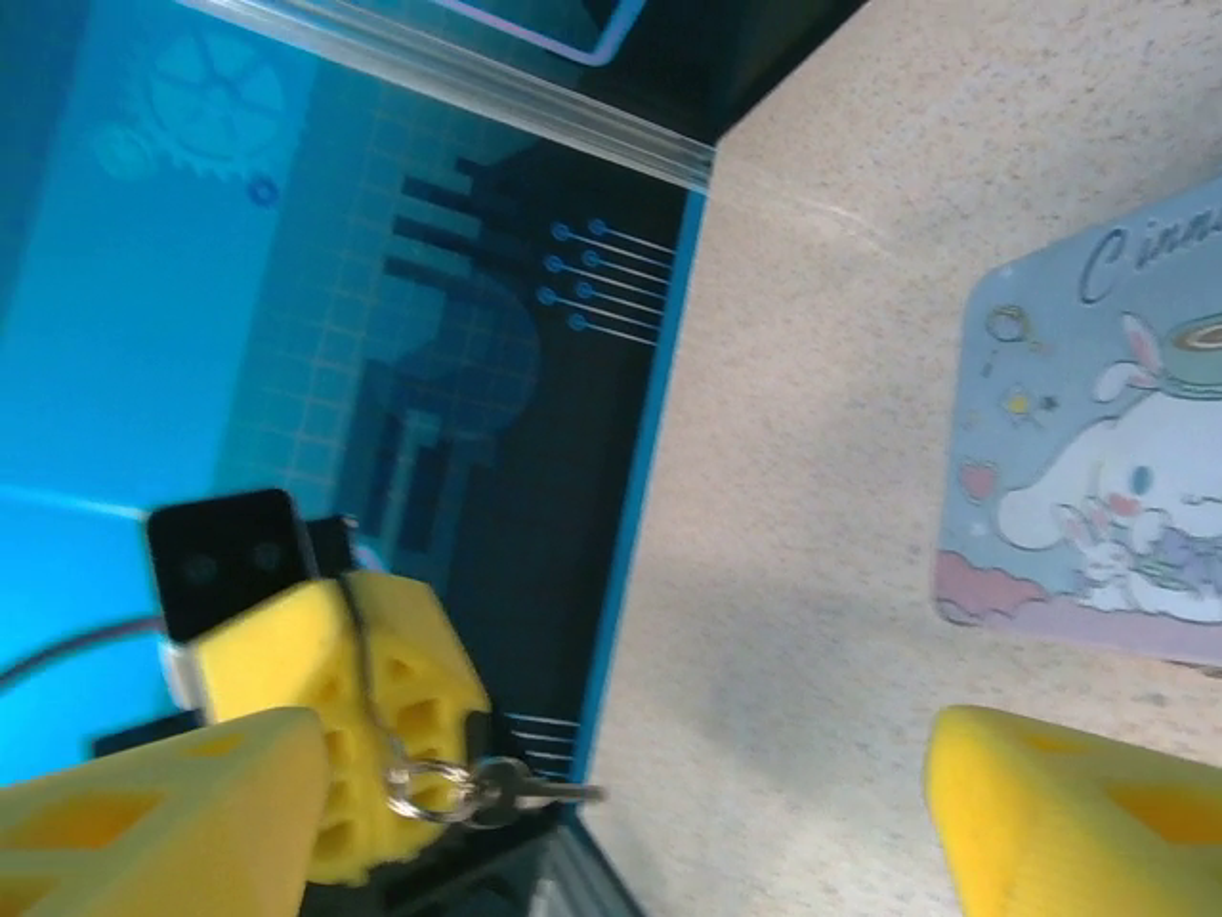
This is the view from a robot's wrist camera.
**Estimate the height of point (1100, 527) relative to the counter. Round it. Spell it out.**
seven centimetres

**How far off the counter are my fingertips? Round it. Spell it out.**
twenty-three centimetres

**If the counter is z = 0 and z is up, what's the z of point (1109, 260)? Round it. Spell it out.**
eight centimetres

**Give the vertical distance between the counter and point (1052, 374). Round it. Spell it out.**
eight centimetres

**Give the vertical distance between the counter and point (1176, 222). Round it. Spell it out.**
eight centimetres

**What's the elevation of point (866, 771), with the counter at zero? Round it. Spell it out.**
zero centimetres

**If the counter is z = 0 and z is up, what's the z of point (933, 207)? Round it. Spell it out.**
zero centimetres

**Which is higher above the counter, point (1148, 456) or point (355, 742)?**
point (355, 742)

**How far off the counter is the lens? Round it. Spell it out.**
twenty-seven centimetres

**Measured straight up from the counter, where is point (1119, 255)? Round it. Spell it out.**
eight centimetres

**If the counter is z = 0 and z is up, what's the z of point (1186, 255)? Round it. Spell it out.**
eight centimetres

